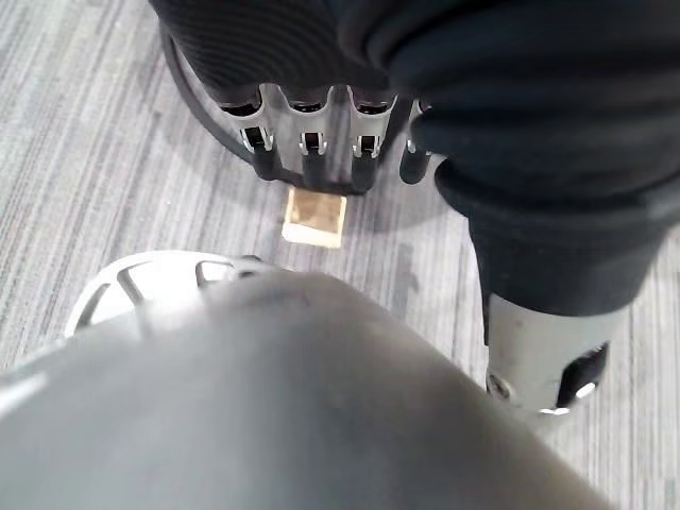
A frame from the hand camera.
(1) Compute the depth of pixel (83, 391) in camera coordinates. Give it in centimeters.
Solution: around 11.8 cm
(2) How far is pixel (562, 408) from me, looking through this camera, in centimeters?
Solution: around 8.9 cm
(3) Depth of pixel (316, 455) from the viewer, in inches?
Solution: around 3.8 in
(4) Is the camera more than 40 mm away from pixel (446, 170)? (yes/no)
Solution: yes
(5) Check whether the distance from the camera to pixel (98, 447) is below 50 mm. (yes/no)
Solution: no
